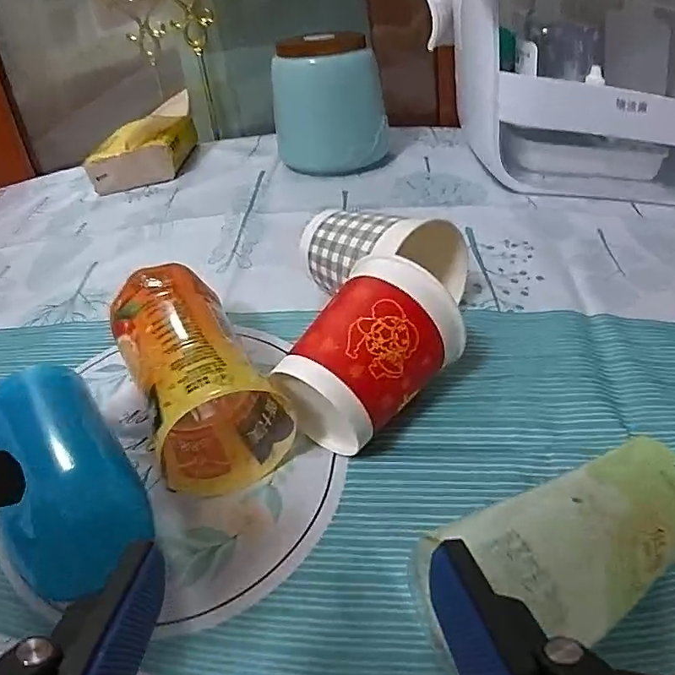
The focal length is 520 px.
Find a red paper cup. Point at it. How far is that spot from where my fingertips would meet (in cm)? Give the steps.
Where the fingertips would meet: pixel (301, 555), depth ~ 12.9 cm
Red paper cup: pixel (390, 329), depth ~ 22.0 cm
Ahead = object depth - fingertip depth = 22.0 - 12.9 = 9.1 cm
Right of the fingertips ~ 3.9 cm
Down from the fingertips ~ -7.3 cm
Straight-line distance = sqrt(ahead**2 + right**2 + down**2) = sqrt(9.1**2 + 3.9**2 + (-7.3)**2) = 12.3 cm
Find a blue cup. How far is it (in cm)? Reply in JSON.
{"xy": [85, 503], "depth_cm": 18.7}
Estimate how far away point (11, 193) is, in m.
0.627
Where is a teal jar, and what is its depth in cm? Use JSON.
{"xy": [325, 77], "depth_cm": 39.1}
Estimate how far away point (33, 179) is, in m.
0.652
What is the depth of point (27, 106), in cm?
59.2
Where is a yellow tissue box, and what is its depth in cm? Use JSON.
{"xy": [147, 153], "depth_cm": 49.3}
